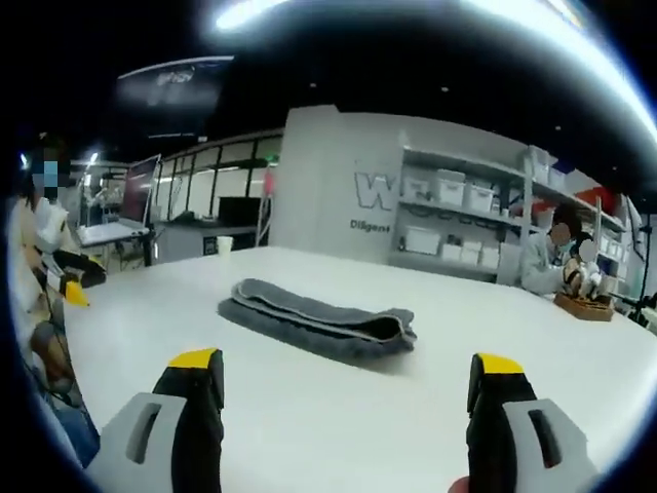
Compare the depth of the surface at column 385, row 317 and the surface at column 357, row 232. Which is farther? The surface at column 357, row 232 is deeper.
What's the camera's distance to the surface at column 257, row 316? Roughly 0.36 meters from the viewpoint.
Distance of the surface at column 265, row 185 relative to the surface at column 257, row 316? Straight line: 2.64 meters.
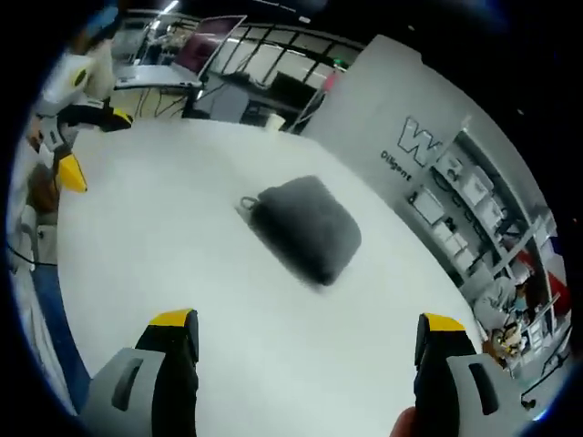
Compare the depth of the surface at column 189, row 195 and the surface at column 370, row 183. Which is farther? The surface at column 370, row 183 is deeper.
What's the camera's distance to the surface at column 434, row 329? Roughly 0.08 meters from the viewpoint.
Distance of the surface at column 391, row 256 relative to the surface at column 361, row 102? Straight line: 2.47 meters.
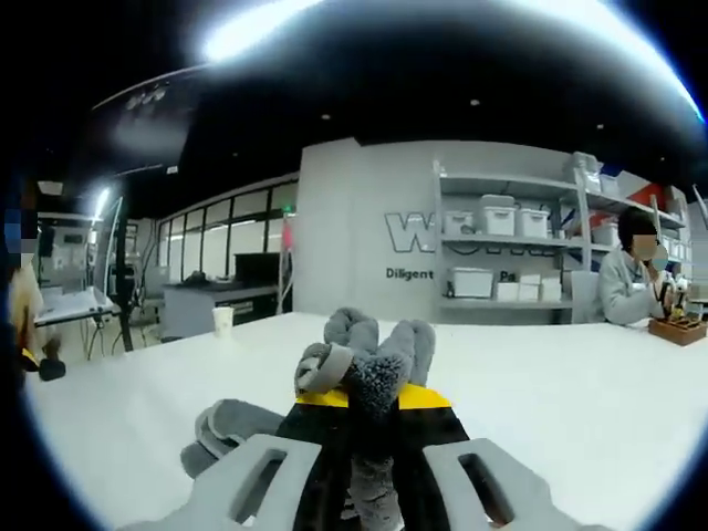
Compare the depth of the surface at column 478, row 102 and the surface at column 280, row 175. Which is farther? The surface at column 280, row 175 is deeper.
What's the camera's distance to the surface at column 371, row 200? Roughly 2.62 meters from the viewpoint.
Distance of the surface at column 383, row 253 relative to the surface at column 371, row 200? Straight line: 0.64 meters.
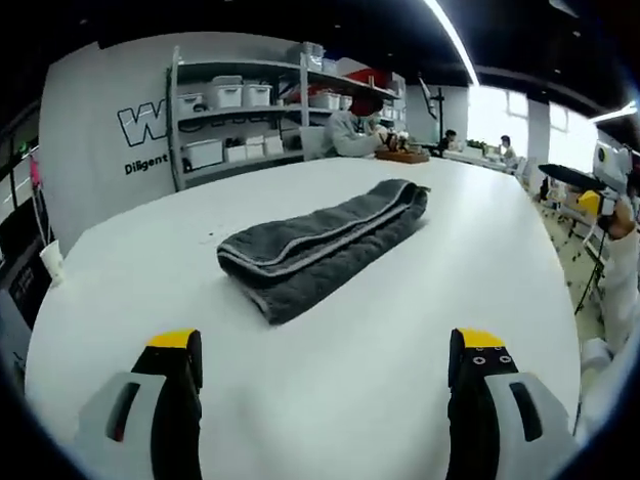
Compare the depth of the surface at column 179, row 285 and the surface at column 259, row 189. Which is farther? The surface at column 259, row 189 is deeper.
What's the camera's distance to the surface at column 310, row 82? Roughly 2.65 meters from the viewpoint.
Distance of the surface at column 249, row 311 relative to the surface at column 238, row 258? Straight line: 0.06 meters.
